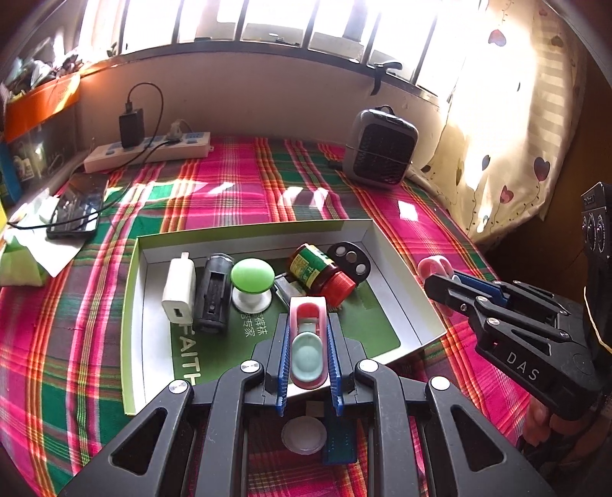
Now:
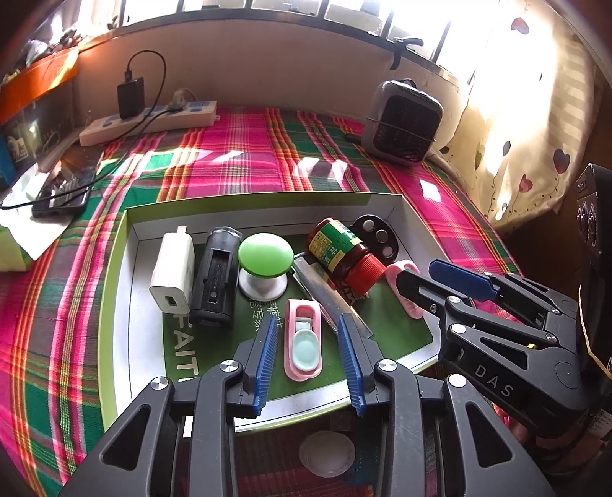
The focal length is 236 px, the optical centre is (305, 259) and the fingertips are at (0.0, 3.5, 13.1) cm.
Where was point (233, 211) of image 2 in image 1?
[227, 239]
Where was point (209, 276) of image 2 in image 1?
[208, 293]
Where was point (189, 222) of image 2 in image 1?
[191, 249]
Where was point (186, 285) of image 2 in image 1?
[190, 300]
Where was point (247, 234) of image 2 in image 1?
[238, 259]
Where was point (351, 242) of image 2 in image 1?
[324, 262]
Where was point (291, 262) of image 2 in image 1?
[273, 281]
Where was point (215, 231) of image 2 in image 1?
[212, 257]
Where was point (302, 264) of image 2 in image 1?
[283, 283]
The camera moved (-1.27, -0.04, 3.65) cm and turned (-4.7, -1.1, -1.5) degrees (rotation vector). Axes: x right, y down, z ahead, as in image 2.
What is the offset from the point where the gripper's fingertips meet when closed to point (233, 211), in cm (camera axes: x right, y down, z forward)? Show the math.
Match in image 1: (227, 239)
Lens distortion: small
With the camera's turn undone = (227, 239) rotated by (4.7, 1.1, 1.5) degrees = (232, 218)
Shift in y = 218 - 211 = 7 px, too small to triangulate
Depth ≈ 17.0 cm
Right of the camera ≈ -5.4 cm
Down from the camera ≈ -3.7 cm
Offset = (right, down, depth) - fingertips = (-5.4, -3.7, 17.0) - (0.0, 3.5, 13.1) = (-5.4, -7.2, 3.9) cm
If I closed now, would that point be between the fingertips? no
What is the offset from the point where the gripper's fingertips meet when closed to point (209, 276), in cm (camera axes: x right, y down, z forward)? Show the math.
Match in image 1: (208, 293)
Lens distortion: small
With the camera's turn undone = (208, 293) rotated by (4.7, 1.1, 1.5) degrees = (213, 271)
Shift in y = 271 - 276 = -5 px, too small to triangulate
Depth ≈ 13.1 cm
Right of the camera ≈ -5.6 cm
Down from the camera ≈ 1.0 cm
Offset = (right, down, depth) - fingertips = (-5.6, 1.0, 13.1) - (0.0, 3.5, 13.1) = (-5.6, -2.5, 0.0) cm
If I closed now, would that point be between the fingertips? no
